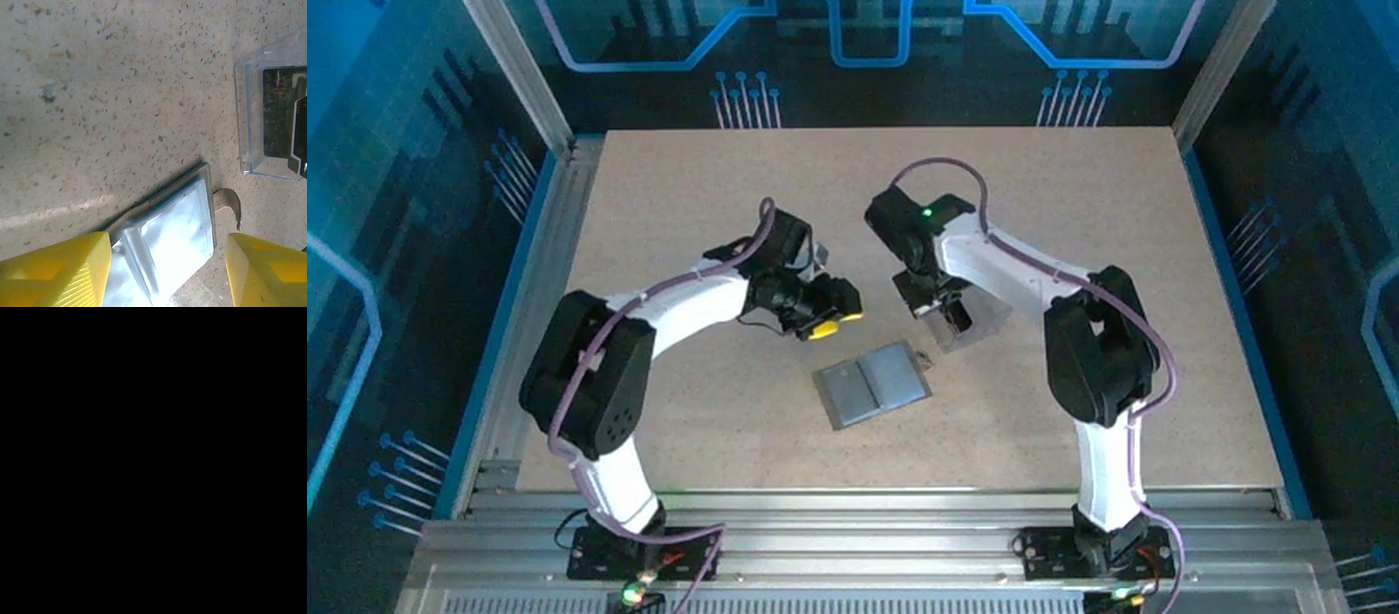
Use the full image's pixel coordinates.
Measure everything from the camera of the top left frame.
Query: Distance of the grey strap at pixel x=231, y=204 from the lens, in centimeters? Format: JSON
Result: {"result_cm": 24.4}
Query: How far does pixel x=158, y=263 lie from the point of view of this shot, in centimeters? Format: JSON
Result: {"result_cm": 18.2}
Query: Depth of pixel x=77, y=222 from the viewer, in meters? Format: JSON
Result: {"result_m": 0.144}
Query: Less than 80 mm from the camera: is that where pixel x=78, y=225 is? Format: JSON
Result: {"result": false}
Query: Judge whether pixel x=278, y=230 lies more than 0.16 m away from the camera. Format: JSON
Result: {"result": true}
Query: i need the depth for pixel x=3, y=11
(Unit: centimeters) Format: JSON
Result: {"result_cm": 9.5}
